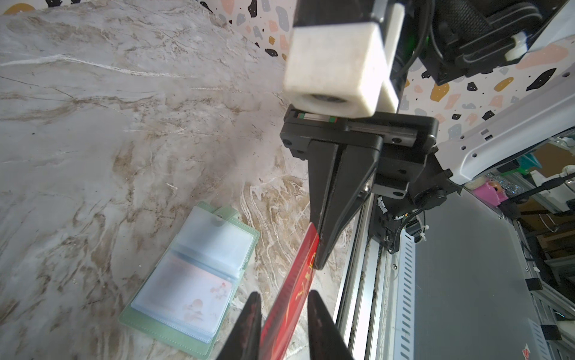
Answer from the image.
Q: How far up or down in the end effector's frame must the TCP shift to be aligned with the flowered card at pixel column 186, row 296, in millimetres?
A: down by 127
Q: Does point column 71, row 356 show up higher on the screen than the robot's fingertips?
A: no
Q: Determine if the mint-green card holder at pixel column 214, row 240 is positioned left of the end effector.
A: yes
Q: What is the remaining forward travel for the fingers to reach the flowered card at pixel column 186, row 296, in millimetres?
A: 103
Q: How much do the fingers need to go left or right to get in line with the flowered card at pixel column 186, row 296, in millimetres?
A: left by 113
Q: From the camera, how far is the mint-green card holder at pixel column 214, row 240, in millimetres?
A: 280
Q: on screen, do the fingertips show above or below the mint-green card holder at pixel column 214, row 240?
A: below
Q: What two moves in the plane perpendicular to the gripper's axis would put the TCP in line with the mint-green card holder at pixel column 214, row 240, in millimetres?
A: left by 93 / down by 96
